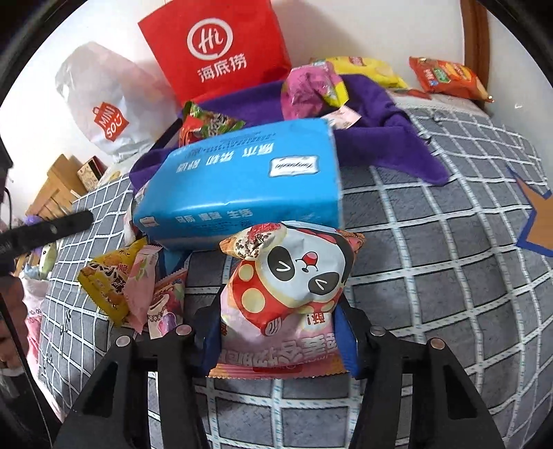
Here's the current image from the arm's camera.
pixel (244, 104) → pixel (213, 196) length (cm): 28.3
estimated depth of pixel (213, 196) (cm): 12.1
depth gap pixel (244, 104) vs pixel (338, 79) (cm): 10.6
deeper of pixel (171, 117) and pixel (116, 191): pixel (171, 117)
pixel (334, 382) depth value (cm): 9.4
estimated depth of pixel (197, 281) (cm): 15.7
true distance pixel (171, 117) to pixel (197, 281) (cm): 39.1
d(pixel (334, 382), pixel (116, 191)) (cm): 40.4
